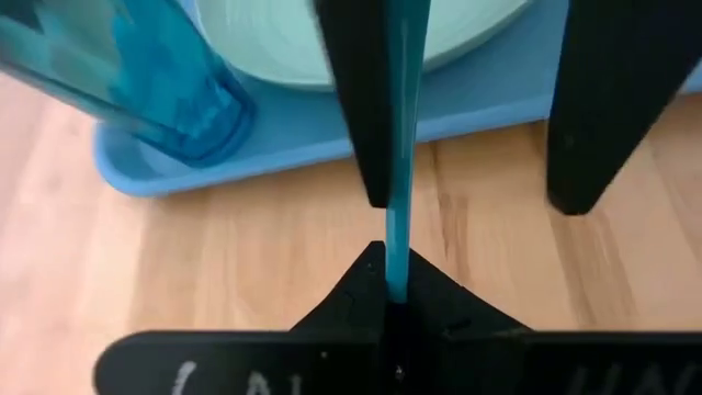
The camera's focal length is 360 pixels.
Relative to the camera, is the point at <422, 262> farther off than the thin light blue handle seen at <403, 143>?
yes
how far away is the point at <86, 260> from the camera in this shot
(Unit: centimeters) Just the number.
23.7
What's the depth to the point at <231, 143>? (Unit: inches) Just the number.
8.7
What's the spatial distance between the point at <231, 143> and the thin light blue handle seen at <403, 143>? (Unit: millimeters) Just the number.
177
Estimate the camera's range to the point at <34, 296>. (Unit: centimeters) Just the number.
23.9
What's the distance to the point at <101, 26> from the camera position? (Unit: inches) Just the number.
5.6
